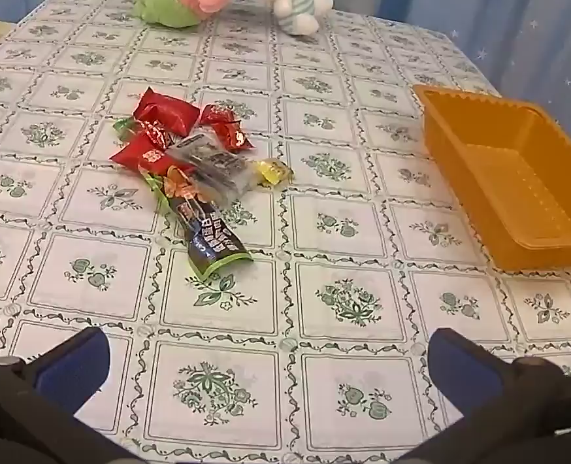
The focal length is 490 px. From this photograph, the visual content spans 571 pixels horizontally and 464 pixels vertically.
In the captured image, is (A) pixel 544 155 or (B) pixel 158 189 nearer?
(B) pixel 158 189

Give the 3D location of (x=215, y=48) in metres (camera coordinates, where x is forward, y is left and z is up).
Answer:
(0.664, 0.100, 0.263)

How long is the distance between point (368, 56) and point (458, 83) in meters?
0.157

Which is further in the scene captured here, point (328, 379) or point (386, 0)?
point (386, 0)

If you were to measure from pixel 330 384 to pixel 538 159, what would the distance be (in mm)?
454

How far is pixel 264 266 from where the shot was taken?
0.396 metres

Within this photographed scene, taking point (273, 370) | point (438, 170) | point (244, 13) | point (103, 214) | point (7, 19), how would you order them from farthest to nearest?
point (7, 19), point (244, 13), point (438, 170), point (103, 214), point (273, 370)

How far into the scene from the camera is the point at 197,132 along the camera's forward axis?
513mm

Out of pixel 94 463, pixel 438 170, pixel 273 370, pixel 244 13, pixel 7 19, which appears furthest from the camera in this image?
pixel 7 19

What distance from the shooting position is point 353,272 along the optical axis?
409 mm

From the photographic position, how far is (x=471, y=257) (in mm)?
450

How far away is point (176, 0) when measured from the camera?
2.108ft

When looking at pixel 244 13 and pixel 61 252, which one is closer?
pixel 61 252

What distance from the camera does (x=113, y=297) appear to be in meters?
0.345

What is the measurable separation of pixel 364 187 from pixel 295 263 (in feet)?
0.453

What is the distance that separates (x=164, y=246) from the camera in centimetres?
39.0

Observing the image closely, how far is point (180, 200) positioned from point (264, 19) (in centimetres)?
53.4

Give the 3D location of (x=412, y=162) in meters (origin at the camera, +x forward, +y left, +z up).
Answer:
(0.549, -0.147, 0.080)

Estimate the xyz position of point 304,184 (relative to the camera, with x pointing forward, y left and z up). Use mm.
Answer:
(484, -18, 47)

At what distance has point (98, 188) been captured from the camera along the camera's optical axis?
42.1 cm

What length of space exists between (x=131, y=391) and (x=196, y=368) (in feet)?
0.154

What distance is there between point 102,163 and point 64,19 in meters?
0.396

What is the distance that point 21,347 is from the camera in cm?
29.6
